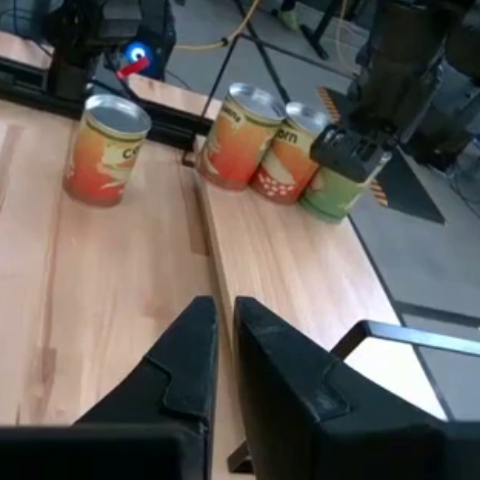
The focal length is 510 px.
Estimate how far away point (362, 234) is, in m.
2.314
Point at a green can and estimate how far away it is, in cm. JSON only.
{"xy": [333, 193], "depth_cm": 57.9}
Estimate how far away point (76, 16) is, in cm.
55.7
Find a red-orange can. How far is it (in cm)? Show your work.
Location: (114, 128)
Edges: (91, 204), (122, 99)
Size in the image = √((122 − 91)² + (204 − 99)²) = 109 px
Real size ≈ 11.1 cm
Depth = focal length × real size / size in the image = 510 × 11.1 / 109 = 51.9 cm
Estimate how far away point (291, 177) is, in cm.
56.4
